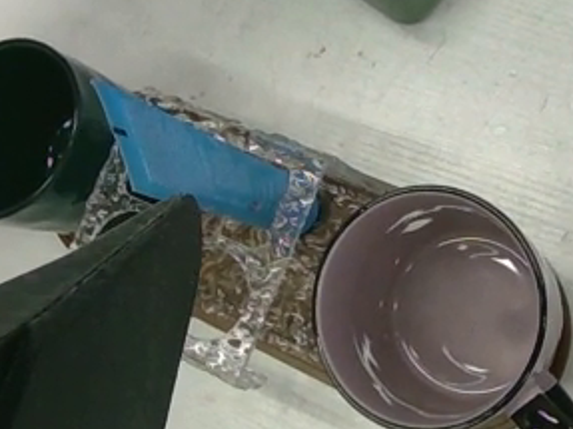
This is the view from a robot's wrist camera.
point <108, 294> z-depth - 10.9 cm.
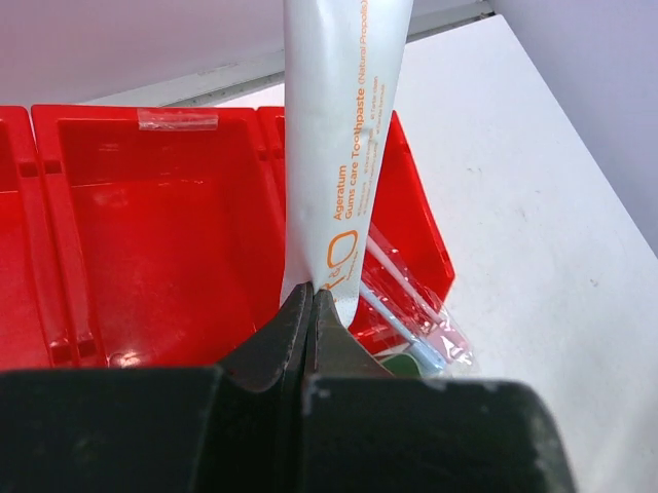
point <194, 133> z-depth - 23.6 cm.
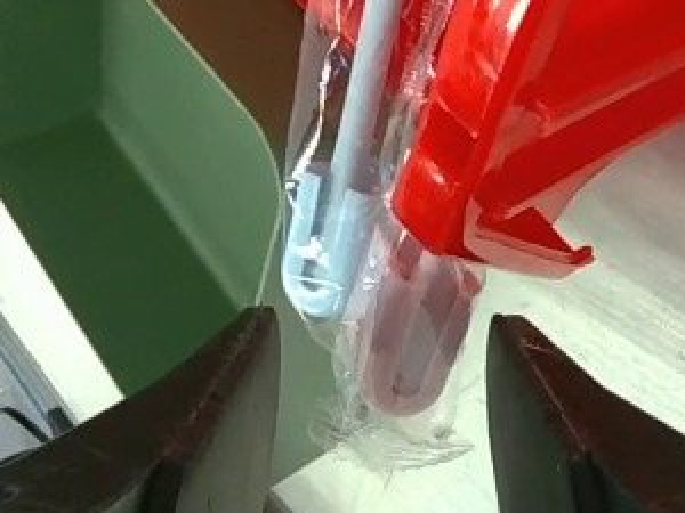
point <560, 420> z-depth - 9.4 cm.
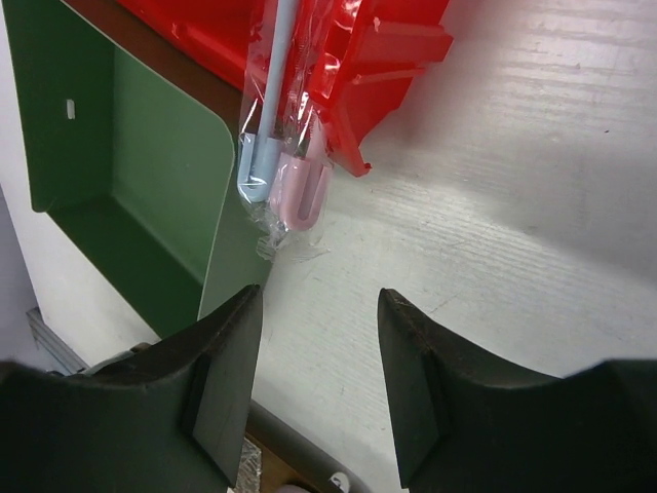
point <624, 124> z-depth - 13.8 cm.
